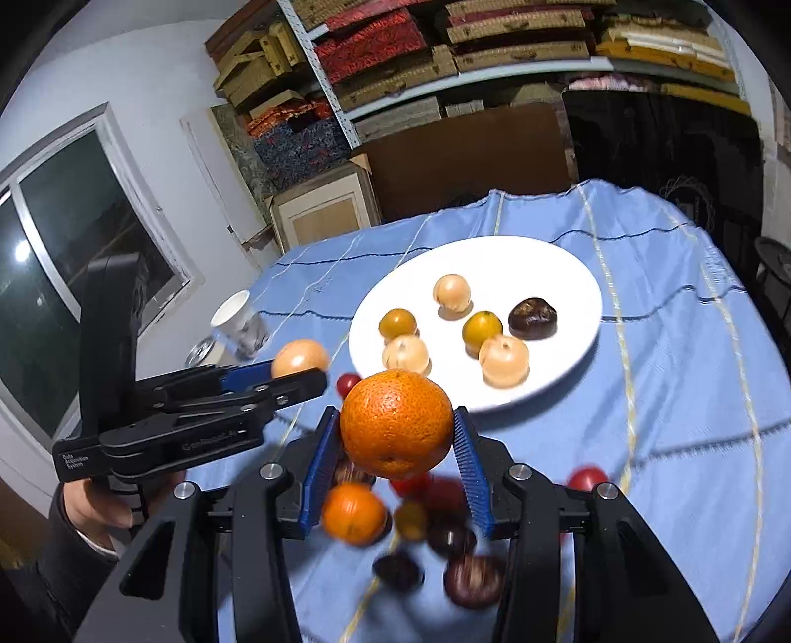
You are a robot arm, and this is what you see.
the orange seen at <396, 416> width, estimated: 4.3 cm.
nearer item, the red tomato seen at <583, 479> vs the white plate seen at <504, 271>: The red tomato.
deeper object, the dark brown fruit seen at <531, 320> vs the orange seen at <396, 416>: The dark brown fruit.
